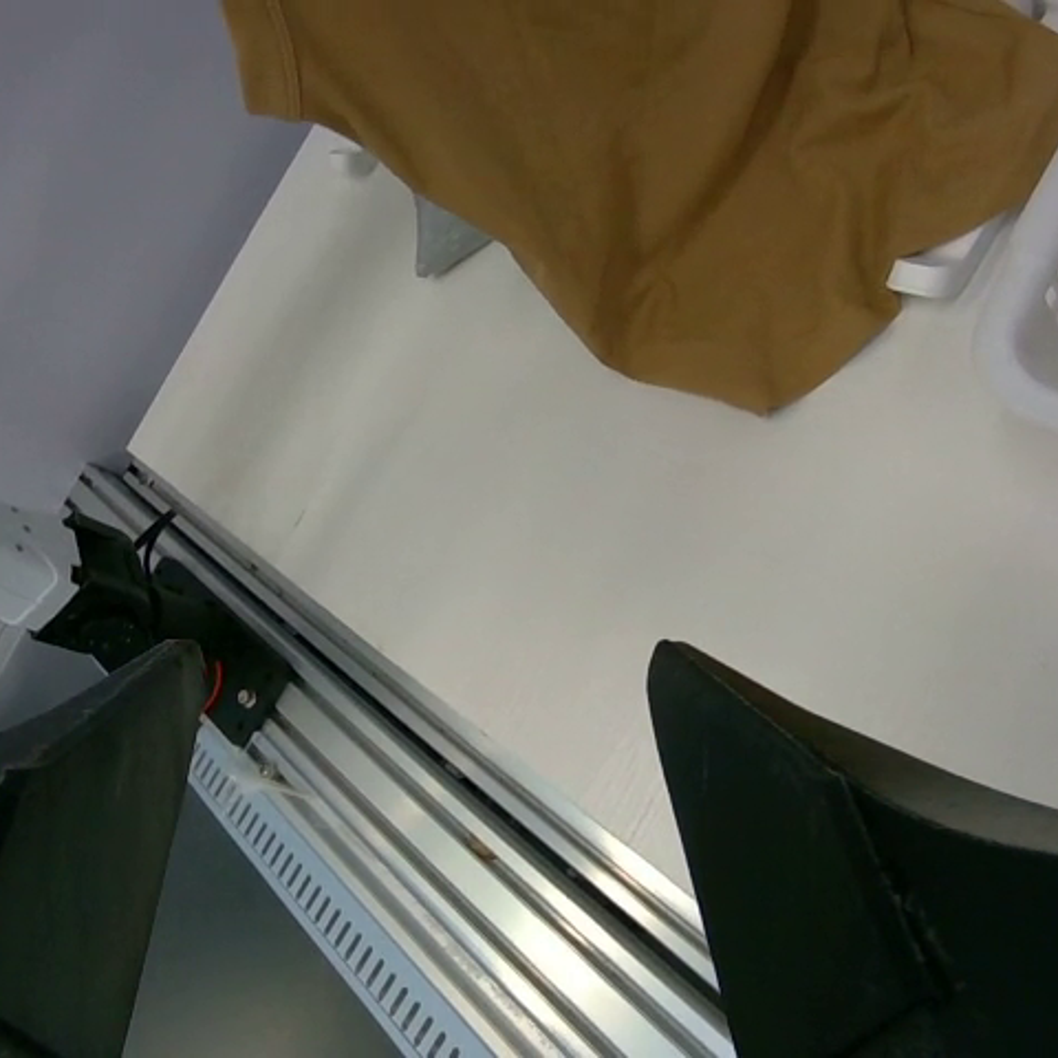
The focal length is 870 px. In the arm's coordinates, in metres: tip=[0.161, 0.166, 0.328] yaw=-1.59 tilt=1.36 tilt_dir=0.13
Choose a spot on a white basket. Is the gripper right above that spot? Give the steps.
White basket: at (1054, 329)
Where the gripper would land: (843, 824)
Gap right in the image: about 0.126 m
Gap up in the image: about 0.161 m
Image right, in the arm's axes = (cos(yaw), sin(yaw)) = (cos(-1.59), sin(-1.59)) = (-0.019, -1.000)
Image up, in the arm's axes = (-sin(yaw), cos(yaw)) = (1.000, -0.019)
Move = gap right * image right + gap up * image up = 0.126 * (-0.019, -1.000) + 0.161 * (1.000, -0.019) = (0.159, -0.129) m
Target = tip + move = (0.161, 0.166) + (0.159, -0.129) = (0.320, 0.037) m
Distance to move = sqrt(0.159^2 + (-0.129)^2) = 0.205 m
Lined up (within 0.02 m)? 0.205 >= 0.02, so no
